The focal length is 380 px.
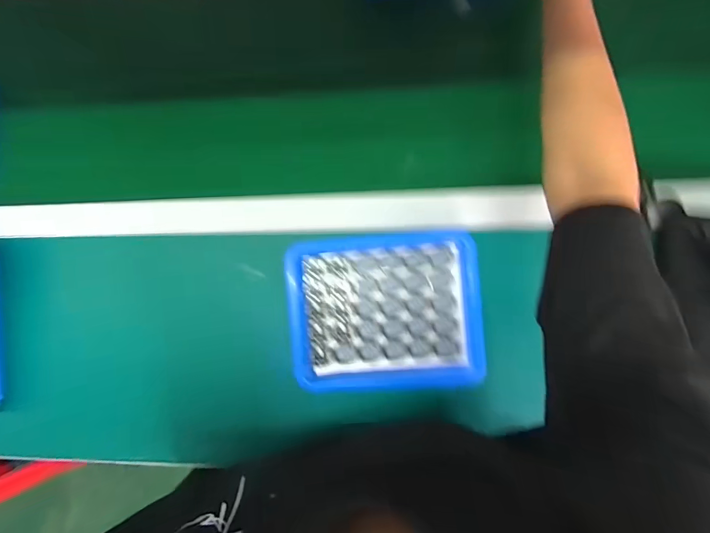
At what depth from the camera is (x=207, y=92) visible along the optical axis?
0.54 metres

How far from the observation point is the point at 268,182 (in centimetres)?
61.5

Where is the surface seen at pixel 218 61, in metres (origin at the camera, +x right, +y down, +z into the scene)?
(-0.192, -0.290, 0.529)

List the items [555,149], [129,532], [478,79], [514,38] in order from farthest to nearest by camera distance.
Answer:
[478,79]
[514,38]
[555,149]
[129,532]

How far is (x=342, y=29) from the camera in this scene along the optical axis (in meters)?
0.54

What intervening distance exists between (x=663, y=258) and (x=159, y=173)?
24.94 inches

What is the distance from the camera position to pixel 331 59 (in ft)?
1.84

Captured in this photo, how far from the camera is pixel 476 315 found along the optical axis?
1.396 feet

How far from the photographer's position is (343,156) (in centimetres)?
61.7

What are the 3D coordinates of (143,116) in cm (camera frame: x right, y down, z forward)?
(-28.1, -19.9, 49.8)

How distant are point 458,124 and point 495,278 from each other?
0.25 m

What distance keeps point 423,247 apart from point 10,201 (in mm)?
504

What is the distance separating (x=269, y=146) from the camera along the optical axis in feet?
1.96

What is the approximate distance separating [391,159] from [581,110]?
31.3 cm

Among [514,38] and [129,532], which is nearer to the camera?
[129,532]

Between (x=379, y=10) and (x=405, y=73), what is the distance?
3.39 inches

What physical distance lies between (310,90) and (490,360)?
0.47 metres

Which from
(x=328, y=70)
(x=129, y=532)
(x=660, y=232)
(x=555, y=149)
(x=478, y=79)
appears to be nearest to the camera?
(x=129, y=532)

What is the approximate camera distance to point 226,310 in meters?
0.58

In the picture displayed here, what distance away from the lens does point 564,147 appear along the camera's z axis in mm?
334

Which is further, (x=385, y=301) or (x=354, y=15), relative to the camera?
(x=354, y=15)

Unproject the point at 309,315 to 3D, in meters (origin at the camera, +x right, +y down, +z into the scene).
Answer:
(-0.055, 0.059, 0.452)

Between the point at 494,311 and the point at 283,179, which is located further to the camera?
the point at 283,179
